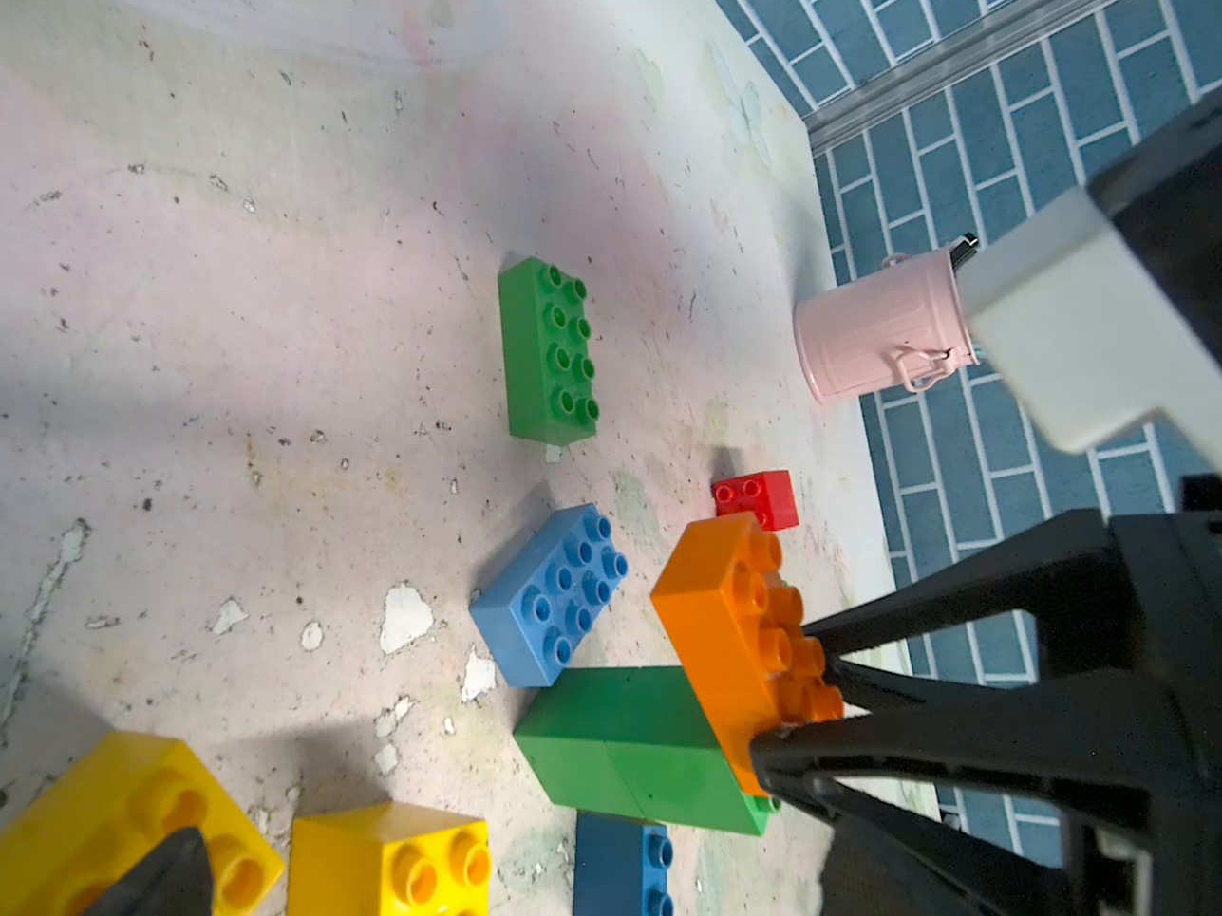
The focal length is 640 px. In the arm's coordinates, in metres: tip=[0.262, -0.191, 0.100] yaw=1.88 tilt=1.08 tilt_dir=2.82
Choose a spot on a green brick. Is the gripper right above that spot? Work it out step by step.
Green brick: at (625, 753)
Spot straight below the gripper: (240, 784)
Gap right in the image ≈ 0.097 m
Gap up in the image ≈ 0.004 m
Image right, in the arm's axes = (cos(yaw), sin(yaw)) = (cos(1.88), sin(1.88)) = (-0.304, 0.953)
Image up, in the arm's axes = (-sin(yaw), cos(yaw)) = (-0.953, -0.304)
Move = gap right * image right + gap up * image up = 0.097 * (-0.304, 0.953) + 0.004 * (-0.953, -0.304) = (-0.033, 0.091) m
New position = tip + move = (0.262, -0.191) + (-0.033, 0.091) = (0.229, -0.100) m
Length of the move = sqrt((-0.033)^2 + 0.091^2) = 0.097 m
Lined up (within 0.02 m)? 0.097 >= 0.02, so no
